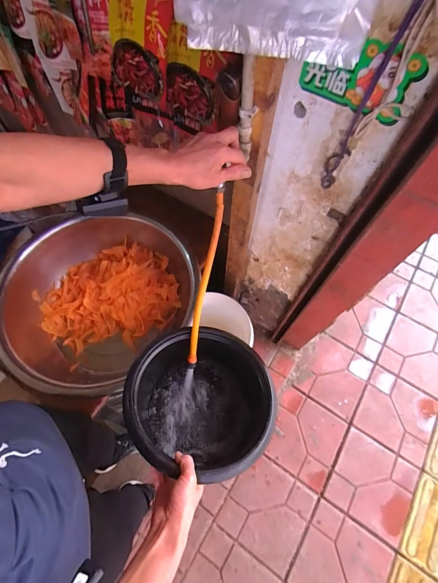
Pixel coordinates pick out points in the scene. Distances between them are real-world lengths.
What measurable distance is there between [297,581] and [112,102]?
1638mm

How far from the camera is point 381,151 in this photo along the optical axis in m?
0.504

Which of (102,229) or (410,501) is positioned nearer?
(102,229)

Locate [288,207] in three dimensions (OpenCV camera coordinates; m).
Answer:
(0.166, -0.206, 0.735)

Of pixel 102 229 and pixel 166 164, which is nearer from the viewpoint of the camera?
pixel 166 164

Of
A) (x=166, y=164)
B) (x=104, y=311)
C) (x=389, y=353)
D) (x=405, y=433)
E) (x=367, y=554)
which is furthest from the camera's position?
(x=389, y=353)

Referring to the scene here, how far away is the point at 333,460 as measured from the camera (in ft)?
4.078

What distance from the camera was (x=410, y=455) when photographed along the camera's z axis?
1.244 metres

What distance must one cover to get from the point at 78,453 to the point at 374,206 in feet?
2.358

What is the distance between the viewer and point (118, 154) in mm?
387

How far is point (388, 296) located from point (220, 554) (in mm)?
1254

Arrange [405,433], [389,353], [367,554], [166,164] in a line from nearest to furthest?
[166,164] < [367,554] < [405,433] < [389,353]

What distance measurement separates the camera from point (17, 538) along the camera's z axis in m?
0.340

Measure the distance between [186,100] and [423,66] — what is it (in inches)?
17.50

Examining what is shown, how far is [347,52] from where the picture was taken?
0.396 meters

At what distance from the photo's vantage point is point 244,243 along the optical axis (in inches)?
35.35

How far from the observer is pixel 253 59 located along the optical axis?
431 mm

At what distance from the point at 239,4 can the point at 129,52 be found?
38.6 centimetres

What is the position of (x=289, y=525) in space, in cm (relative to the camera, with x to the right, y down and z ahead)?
(24.9, 84.0, 115.8)

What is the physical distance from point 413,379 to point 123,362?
1207mm

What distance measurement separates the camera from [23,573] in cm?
33.9

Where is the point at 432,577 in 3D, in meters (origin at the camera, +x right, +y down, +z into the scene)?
(0.709, 0.951, 1.102)

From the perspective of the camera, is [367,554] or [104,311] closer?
[104,311]
